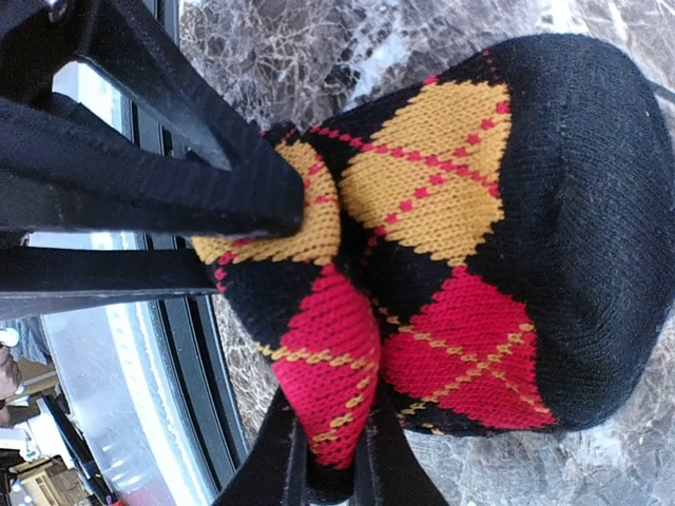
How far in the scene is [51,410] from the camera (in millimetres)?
633

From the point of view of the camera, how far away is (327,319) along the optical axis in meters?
0.061

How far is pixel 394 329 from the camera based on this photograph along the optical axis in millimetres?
73

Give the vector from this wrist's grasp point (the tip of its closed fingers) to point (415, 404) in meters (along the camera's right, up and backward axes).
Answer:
(0.018, -0.003, 0.007)

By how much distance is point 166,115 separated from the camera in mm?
60

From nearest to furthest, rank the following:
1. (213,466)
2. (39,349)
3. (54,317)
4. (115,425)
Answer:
1. (213,466)
2. (115,425)
3. (54,317)
4. (39,349)

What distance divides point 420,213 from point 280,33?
71 millimetres

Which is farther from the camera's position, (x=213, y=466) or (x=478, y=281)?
(x=213, y=466)

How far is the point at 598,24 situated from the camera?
4.8 cm

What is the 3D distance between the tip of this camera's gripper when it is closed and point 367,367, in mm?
22

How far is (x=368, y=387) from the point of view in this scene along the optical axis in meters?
0.061

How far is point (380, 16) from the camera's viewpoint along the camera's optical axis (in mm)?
75

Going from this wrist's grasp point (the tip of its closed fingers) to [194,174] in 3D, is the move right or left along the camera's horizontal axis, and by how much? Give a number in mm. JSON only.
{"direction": "left", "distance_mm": 22}

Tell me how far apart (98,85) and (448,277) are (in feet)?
0.698

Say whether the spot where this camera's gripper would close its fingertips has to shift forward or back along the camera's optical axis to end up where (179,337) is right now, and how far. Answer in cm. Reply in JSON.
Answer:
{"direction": "forward", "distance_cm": 7.7}

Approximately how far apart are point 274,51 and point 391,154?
0.057m

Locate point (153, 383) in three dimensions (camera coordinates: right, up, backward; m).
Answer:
(-0.100, -0.074, -0.183)

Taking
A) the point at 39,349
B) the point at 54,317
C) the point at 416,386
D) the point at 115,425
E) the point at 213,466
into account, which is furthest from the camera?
the point at 39,349

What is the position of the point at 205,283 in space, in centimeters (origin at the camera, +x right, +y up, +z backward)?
(-2.6, -0.6, -7.5)

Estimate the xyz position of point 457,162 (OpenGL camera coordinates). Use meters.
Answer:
(0.024, 0.017, -0.062)

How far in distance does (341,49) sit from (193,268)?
0.065 metres

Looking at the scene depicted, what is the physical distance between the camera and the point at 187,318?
0.488 feet

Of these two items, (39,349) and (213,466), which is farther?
(39,349)

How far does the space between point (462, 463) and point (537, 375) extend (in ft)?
0.142

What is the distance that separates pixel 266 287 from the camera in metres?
0.064

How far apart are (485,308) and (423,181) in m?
0.027
